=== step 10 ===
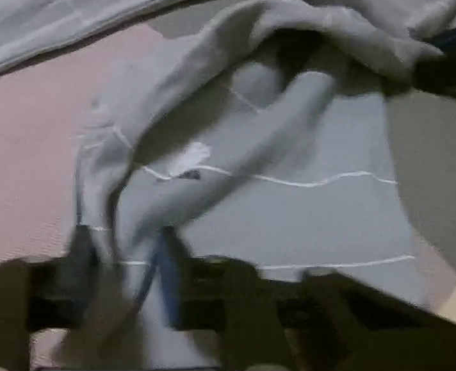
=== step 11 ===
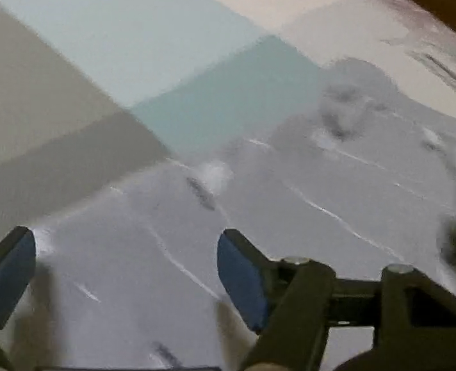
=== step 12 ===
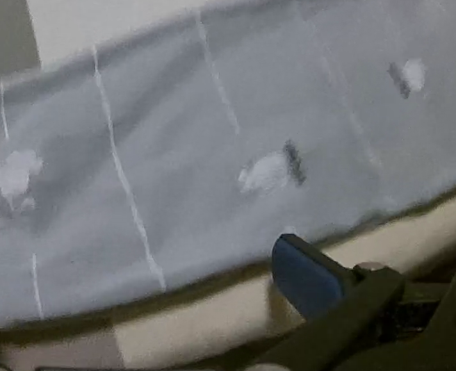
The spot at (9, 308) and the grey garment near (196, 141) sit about 0.10 m from each other.
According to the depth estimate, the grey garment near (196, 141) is 0.19 m from the camera.
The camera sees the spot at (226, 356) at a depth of 0.17 m.
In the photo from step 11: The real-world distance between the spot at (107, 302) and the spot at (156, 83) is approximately 0.16 m.
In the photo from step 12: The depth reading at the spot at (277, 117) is 0.20 m.
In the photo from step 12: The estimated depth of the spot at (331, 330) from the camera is 0.08 m.
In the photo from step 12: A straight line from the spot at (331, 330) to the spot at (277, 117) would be 0.13 m long.
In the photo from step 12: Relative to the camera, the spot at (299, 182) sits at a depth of 0.19 m.
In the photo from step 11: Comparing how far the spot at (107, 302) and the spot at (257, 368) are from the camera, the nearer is the spot at (257, 368).
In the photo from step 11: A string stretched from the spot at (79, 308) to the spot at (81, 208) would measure 0.05 m.
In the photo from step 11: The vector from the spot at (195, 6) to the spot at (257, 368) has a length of 0.36 m.
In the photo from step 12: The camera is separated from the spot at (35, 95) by 0.18 m.
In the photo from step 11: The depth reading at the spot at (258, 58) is 0.36 m.
